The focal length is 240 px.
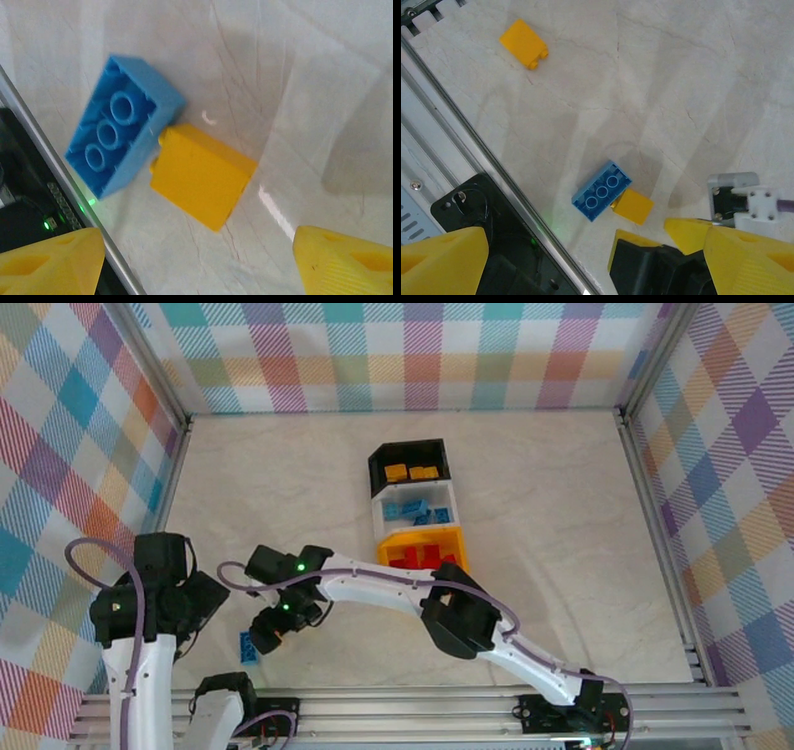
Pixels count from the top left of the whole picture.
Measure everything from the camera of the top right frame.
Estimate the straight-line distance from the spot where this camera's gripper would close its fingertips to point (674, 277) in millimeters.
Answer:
105

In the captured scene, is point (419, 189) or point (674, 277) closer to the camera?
point (674, 277)

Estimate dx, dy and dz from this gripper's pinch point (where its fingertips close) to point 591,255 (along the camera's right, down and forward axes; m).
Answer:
(-0.004, 0.095, 0.198)

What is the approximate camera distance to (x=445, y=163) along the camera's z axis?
10.25 inches

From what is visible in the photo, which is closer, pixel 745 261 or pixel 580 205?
pixel 745 261

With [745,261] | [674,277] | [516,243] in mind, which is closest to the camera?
[745,261]

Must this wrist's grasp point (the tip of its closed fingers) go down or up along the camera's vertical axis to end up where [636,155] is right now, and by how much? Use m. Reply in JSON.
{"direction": "up", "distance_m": 0.027}

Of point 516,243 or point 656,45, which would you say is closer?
point 516,243

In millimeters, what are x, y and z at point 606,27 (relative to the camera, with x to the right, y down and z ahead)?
(14, -133, 265)

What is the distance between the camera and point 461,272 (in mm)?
77

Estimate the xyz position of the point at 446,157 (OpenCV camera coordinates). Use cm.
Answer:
(-16.1, 0.9, 26.0)

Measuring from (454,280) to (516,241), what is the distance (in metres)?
0.196

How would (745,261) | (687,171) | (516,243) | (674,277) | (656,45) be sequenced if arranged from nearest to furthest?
(745,261) → (674,277) → (516,243) → (656,45) → (687,171)

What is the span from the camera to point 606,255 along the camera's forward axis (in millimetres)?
293

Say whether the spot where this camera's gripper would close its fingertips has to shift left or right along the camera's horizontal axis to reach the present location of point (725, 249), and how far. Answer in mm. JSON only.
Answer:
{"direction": "right", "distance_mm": 43}

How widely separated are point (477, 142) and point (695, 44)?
27.2 centimetres

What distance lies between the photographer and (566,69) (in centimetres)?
26.5

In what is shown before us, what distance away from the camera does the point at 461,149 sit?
261 millimetres

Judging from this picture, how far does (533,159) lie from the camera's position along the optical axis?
0.889 feet

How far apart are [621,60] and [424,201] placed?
10.52 inches

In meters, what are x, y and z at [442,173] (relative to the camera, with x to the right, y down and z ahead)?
(-0.166, 0.028, 0.261)

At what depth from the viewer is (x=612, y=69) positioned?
0.271 meters

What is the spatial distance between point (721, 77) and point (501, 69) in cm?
25.3

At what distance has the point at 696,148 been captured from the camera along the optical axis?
29.2cm

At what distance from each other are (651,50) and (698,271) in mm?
225

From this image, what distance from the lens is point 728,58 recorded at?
28.5 cm

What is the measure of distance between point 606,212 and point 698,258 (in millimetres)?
128
